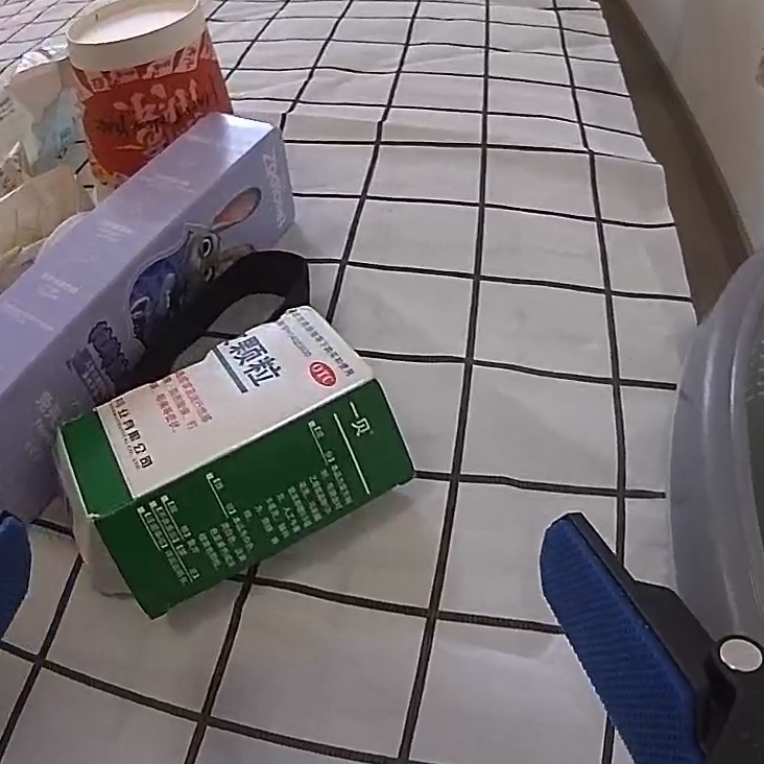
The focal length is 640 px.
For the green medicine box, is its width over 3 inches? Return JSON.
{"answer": false}

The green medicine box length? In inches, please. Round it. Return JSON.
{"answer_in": 3}

